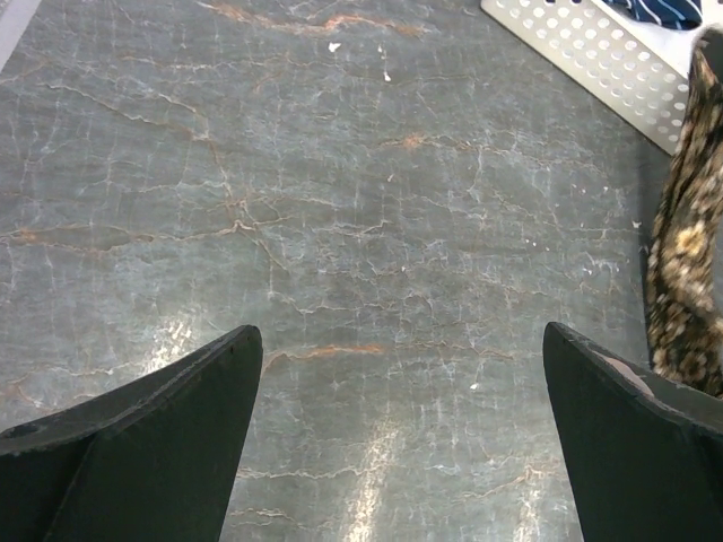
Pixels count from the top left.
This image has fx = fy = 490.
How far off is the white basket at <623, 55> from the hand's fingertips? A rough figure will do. roughly 37 cm
